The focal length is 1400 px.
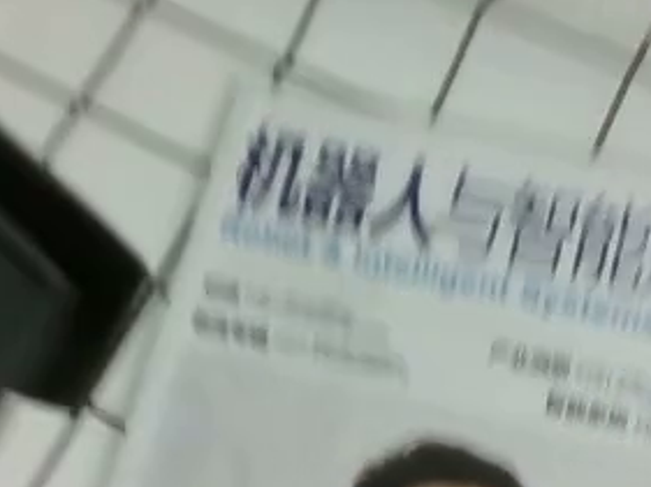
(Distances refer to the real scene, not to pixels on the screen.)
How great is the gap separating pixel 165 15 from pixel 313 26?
4.8cm

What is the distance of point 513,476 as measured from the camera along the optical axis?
0.388 metres

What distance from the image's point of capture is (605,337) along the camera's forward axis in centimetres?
40.5

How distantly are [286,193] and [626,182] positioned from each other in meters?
0.103

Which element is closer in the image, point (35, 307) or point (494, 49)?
point (35, 307)

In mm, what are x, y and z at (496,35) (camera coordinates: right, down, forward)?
(54, -65, 449)

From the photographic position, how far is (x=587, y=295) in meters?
0.411

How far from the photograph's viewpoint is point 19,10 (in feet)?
1.518

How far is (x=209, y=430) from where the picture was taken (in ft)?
1.307

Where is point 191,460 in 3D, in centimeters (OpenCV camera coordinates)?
(-3.8, 6.1, 39.5)

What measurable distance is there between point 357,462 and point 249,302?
6.0 centimetres

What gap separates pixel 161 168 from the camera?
43.7 cm

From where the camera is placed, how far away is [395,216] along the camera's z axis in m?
0.425

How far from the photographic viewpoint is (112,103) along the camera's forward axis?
0.447m

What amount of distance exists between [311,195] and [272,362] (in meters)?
0.056

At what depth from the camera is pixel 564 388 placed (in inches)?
15.68

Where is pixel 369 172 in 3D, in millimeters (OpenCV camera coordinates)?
(13, -22, 432)

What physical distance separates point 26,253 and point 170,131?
0.296 metres

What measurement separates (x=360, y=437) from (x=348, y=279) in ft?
0.162

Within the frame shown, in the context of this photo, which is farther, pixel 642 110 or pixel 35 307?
pixel 642 110
